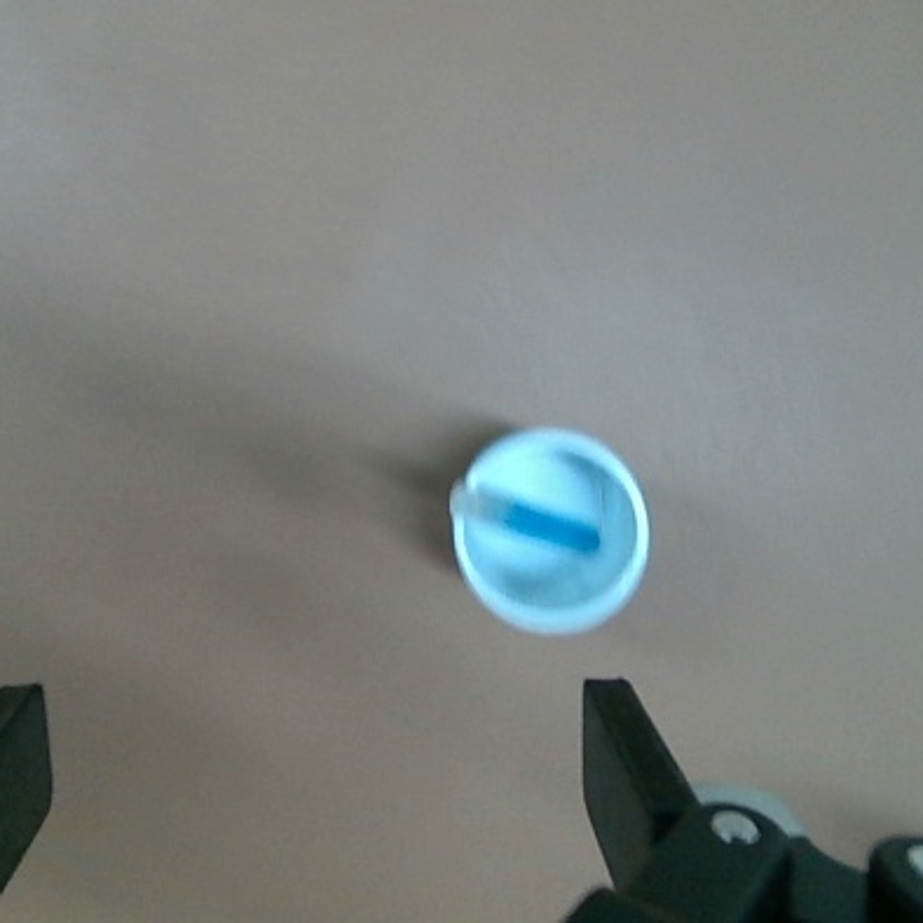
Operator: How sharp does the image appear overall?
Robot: The image is somewhat soft and blurry, with little fine detail visible.
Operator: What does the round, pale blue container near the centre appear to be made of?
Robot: Possibly plastic
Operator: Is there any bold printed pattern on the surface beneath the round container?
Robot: No, the surface is a plain greyish brown without any bold printed pattern.
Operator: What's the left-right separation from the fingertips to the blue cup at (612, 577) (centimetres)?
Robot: 12.5 right
